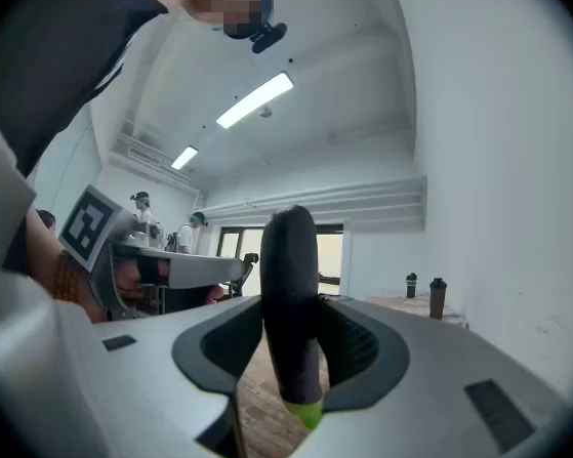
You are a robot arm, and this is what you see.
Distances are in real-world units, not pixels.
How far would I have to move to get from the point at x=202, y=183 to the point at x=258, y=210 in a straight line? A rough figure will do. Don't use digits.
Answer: two hundred sixty-four centimetres
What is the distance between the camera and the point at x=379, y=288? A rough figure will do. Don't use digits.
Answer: one hundred seventy centimetres
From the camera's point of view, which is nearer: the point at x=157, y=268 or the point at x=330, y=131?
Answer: the point at x=157, y=268
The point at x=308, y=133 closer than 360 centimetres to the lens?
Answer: yes
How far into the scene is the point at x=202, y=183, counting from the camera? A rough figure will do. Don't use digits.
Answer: four hundred forty-three centimetres
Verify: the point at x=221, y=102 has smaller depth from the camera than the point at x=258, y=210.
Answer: yes
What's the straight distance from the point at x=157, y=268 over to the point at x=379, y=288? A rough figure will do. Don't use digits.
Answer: two hundred fifteen centimetres
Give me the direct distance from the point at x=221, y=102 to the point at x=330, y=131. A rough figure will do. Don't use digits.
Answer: one hundred ninety-three centimetres
